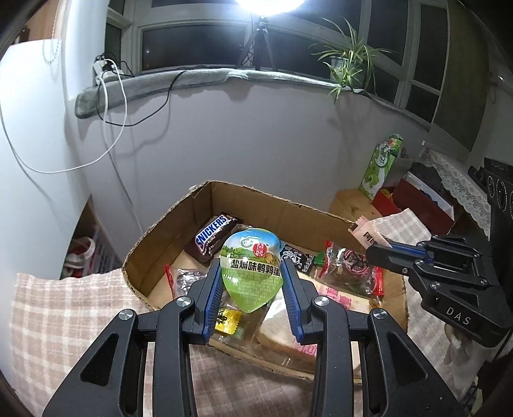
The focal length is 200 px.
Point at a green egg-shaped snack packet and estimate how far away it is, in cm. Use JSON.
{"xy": [252, 276], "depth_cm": 10.6}
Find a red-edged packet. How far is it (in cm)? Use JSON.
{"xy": [353, 269], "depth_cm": 19.0}
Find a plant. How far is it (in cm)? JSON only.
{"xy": [349, 61], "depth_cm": 40.4}
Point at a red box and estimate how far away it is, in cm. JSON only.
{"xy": [417, 199], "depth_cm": 57.3}
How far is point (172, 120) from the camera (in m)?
0.45
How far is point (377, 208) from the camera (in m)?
0.74
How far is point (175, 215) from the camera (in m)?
0.21
